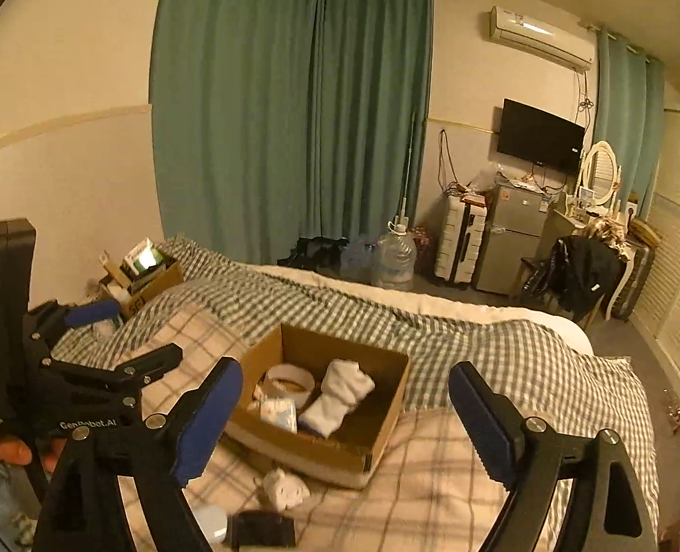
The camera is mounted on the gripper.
**quick q: the spot at pixel column 138, row 241 farther from cam than the spot at pixel column 499, row 489?**
Yes.

**Quick one: depth of the spot at pixel column 139, row 208? [mm]**
Approx. 810 mm.

**The spot at pixel column 148, row 294 — depth? [mm]**
Approx. 623 mm.

**Is the spot at pixel column 309, row 517 set back farther from the camera than the spot at pixel column 408, row 382?**
No.

**What's the 3D distance the spot at pixel column 483, row 296 to the spot at pixel column 408, row 382? [mm]**
Approx. 1740 mm.

**How far does the spot at pixel column 483, row 296 lie from the point of view of this shot? [mm]**
Approx. 1951 mm.

**How far from the spot at pixel column 138, row 241 is the spot at pixel column 499, row 489? [mm]**
Approx. 1124 mm.

